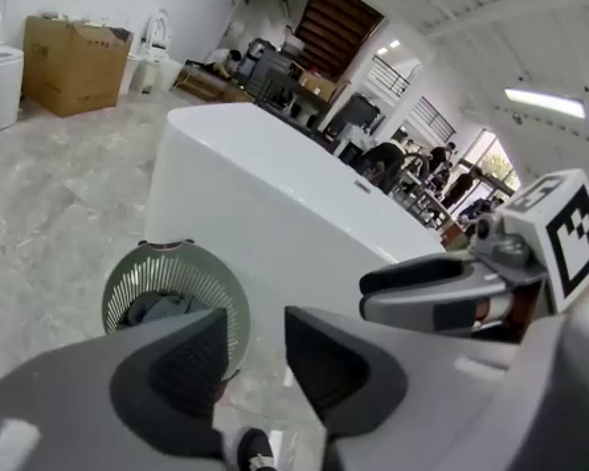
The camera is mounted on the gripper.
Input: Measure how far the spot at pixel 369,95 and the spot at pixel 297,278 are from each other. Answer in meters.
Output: 9.18 m
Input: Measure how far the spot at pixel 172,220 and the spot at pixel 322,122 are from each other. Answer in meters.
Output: 3.35 m
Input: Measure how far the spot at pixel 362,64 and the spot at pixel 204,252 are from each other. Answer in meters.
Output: 3.95 m
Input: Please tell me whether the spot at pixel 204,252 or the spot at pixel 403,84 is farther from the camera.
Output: The spot at pixel 403,84
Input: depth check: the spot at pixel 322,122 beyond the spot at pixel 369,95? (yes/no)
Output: No
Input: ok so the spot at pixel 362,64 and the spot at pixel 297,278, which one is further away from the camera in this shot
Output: The spot at pixel 362,64
